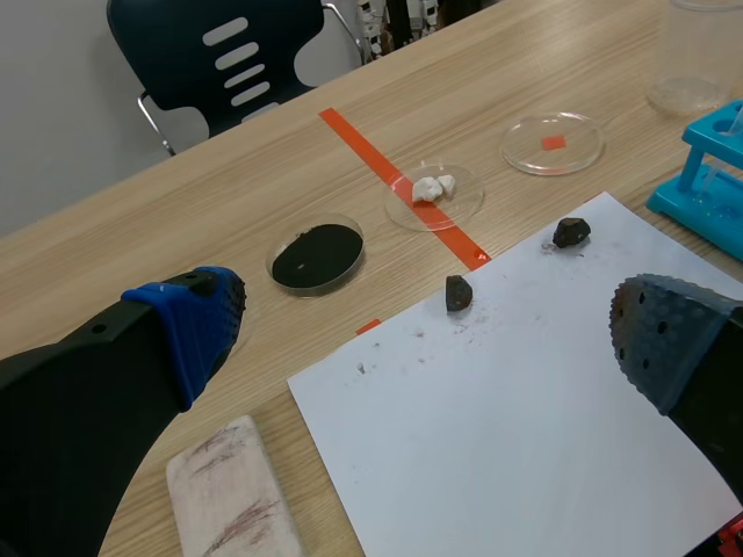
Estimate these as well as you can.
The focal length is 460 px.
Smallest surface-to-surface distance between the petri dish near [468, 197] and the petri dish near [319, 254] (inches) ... 1 in
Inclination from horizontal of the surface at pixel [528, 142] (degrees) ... 1 deg
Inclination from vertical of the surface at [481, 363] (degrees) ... 90 deg
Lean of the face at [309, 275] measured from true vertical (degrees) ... 87 deg
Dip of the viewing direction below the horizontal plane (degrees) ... 49 deg
